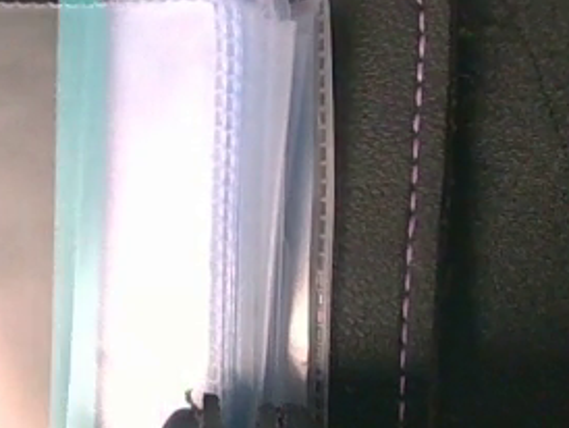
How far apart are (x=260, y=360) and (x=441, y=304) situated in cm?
2.2

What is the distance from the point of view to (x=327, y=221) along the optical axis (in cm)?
9.9

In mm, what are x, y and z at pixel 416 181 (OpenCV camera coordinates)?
(15, -4, 96)

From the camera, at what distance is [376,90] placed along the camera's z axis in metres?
0.098

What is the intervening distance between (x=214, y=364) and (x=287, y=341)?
0.033 feet

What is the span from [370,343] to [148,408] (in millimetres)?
27

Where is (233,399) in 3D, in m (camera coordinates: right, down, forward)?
(-0.006, 0.021, 0.092)

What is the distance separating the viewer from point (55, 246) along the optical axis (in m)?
0.096

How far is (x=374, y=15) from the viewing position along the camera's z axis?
0.099 m

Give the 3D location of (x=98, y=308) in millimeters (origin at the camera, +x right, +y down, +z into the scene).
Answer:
(-22, 11, 95)

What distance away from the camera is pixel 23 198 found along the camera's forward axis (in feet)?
0.315

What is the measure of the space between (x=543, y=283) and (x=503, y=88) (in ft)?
0.072

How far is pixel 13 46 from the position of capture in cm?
9.4

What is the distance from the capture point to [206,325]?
0.302 feet

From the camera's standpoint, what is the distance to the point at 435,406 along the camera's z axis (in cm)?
9.4

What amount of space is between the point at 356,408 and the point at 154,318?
0.026 meters

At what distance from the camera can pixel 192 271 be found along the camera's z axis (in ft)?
0.302
